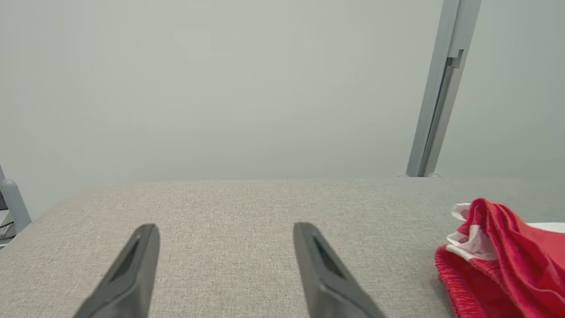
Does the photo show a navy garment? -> No.
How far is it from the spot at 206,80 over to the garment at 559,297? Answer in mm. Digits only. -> 654
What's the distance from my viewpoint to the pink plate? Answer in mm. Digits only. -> Not in view.
